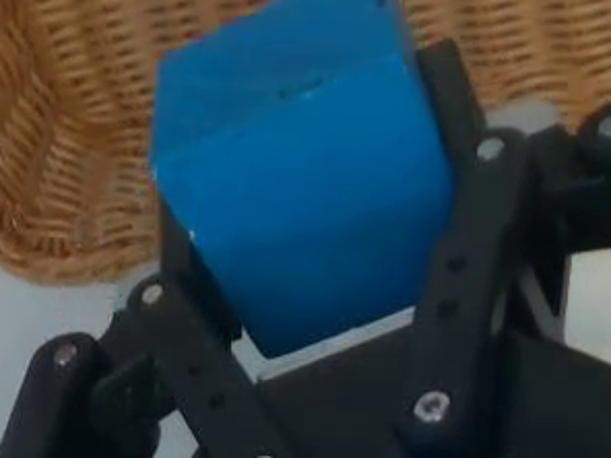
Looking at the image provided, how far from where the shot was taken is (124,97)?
44.4cm

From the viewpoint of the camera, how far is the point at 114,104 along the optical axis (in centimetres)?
44.6

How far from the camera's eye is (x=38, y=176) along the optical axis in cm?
43.5

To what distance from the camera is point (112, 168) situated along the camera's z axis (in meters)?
0.445

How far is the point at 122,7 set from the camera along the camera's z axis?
42.5 centimetres

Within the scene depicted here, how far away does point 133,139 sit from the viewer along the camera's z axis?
45.1cm

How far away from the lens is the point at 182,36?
430 mm
